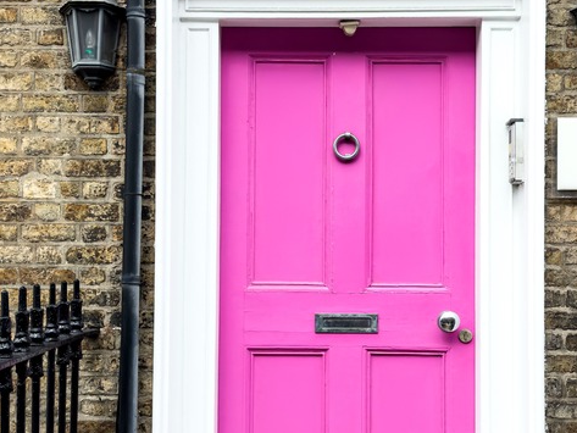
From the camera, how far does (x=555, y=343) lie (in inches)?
121

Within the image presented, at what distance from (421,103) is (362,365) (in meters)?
1.14

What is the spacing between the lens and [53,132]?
3262 millimetres

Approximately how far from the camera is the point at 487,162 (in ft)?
10.6

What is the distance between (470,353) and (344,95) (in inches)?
47.4

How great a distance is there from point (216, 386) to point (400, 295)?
0.85 m

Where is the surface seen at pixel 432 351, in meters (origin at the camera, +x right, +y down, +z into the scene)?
(0.60, 0.57, 3.28)

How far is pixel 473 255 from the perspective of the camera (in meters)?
3.28

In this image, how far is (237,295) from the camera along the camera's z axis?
3.35 meters

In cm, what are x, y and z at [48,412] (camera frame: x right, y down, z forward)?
(-85, 70, 288)

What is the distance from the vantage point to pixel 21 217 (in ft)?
10.7

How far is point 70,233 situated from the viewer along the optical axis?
3247mm

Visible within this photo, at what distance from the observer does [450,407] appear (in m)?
3.27

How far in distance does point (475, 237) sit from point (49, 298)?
171cm

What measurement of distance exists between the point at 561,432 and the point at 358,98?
1588mm

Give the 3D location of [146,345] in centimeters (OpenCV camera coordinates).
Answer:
(-56, 52, 320)

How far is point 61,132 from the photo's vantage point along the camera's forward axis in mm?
3260

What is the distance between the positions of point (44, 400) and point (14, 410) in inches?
5.8
